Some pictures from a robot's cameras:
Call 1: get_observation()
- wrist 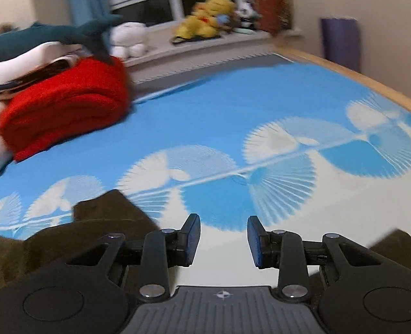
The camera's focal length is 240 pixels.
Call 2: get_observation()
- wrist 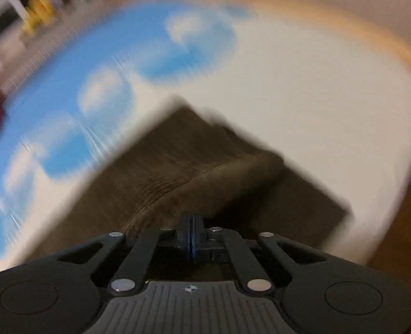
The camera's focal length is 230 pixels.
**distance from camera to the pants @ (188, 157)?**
0.296 meters, roughly.

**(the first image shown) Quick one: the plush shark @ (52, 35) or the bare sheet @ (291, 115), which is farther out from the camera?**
The plush shark is further away.

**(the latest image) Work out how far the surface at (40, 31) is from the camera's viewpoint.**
0.916 meters.

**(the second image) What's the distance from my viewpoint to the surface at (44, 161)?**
About 0.428 meters from the camera.

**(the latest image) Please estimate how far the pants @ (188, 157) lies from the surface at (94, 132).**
roughly 0.242 meters

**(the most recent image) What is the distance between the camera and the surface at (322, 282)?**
It's 0.055 meters away.

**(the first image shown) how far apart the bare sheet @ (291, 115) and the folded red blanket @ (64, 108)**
They're about 0.768 meters apart.

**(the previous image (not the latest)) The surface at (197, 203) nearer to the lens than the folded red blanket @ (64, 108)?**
yes

